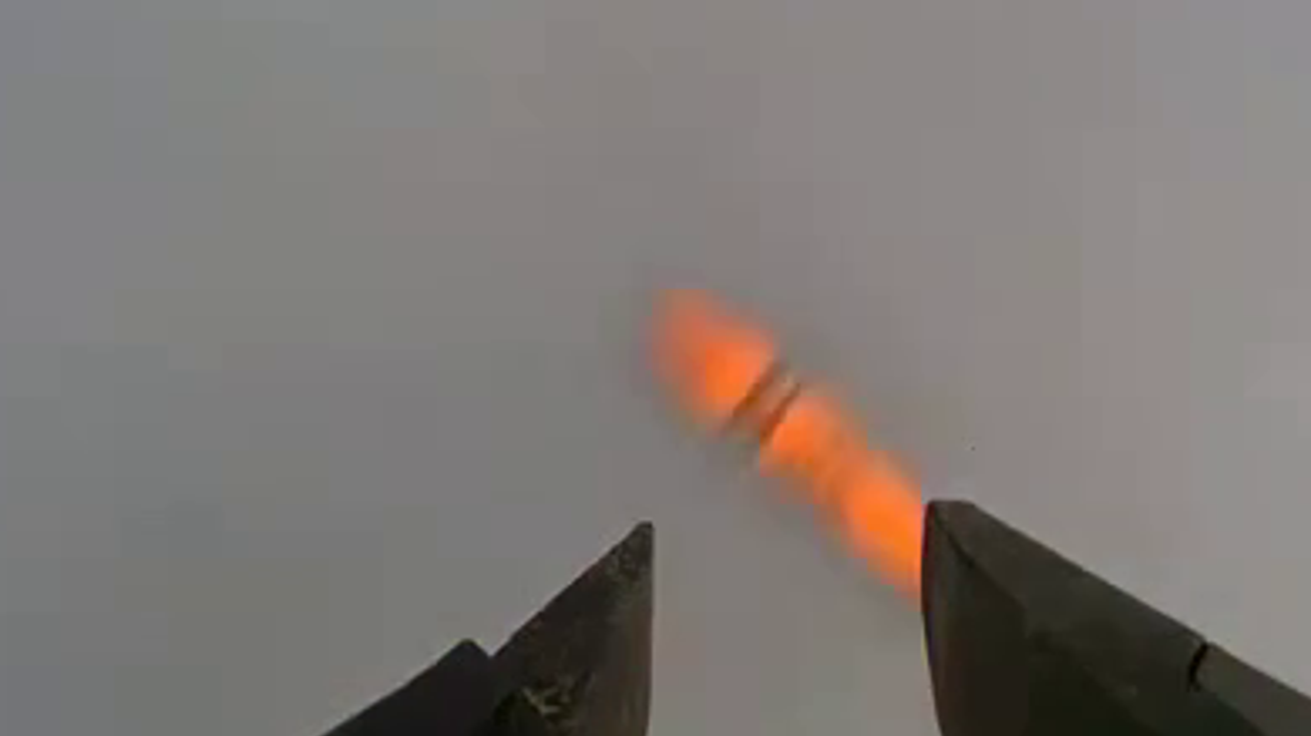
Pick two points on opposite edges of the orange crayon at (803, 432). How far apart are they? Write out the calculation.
True size ≈ 1.7 cm
Endpoints: (765, 471), (836, 400)
Size in the image = √((836 - 765)² + (471 - 400)²) = 100 px
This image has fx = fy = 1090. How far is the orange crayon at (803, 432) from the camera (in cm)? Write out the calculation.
Distance = focal length × true size / size in the image = 1090 × 1.7 / 100 = 18.5 cm
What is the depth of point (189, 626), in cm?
14.9
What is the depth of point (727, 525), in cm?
17.4
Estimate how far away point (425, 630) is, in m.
0.16
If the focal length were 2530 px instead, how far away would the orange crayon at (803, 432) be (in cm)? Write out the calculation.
Distance = focal length × true size / size in the image = 2530 × 1.7 / 100 = 43.0 cm
